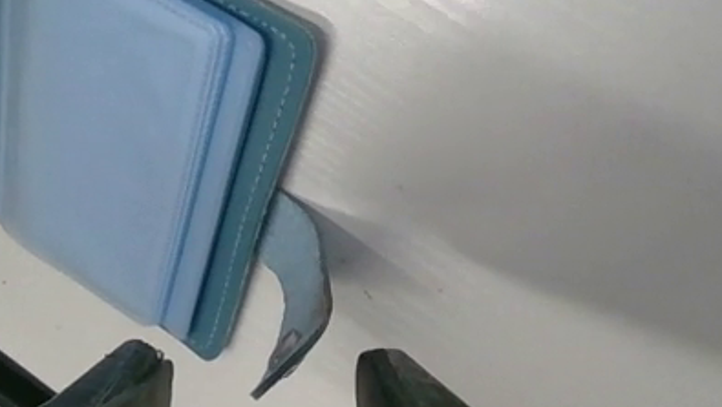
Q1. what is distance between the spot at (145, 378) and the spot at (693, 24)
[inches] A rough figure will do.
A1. 4 in

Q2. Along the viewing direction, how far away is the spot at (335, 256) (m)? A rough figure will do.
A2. 0.19 m

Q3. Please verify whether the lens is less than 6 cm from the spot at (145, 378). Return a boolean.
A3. False

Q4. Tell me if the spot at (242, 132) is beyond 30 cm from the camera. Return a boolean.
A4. False

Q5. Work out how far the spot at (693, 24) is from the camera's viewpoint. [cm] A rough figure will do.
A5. 14 cm

